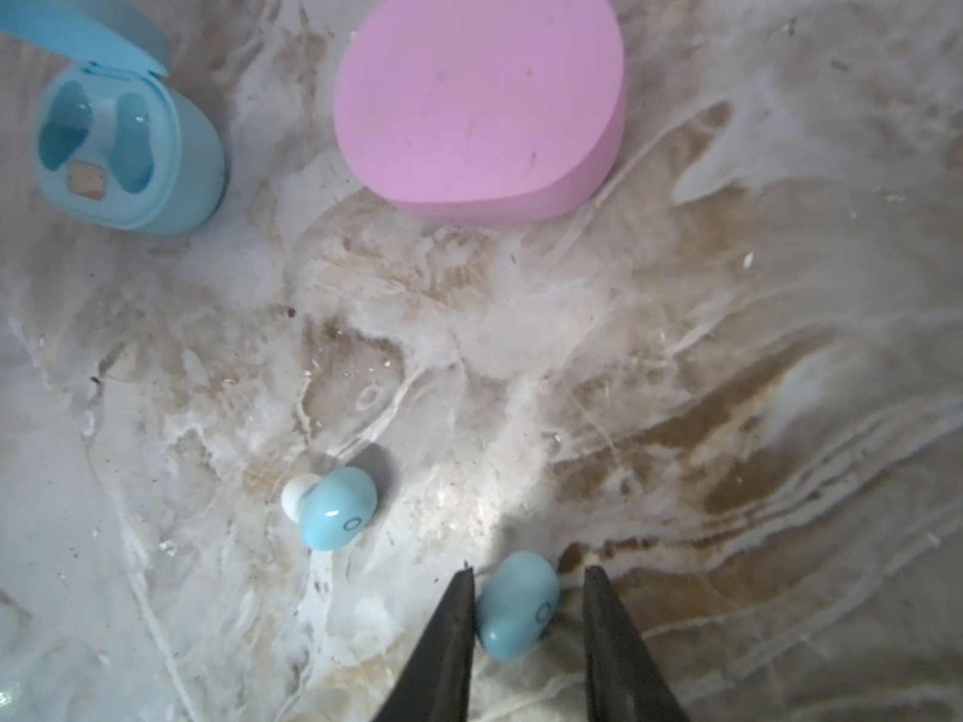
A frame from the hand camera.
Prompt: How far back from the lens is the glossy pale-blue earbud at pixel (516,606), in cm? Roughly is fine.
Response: 9 cm

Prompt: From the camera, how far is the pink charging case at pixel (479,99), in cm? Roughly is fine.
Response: 7 cm

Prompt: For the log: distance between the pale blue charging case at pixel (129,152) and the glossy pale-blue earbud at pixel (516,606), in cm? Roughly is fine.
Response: 15 cm

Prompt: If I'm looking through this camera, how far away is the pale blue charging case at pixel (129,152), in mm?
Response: 111 mm

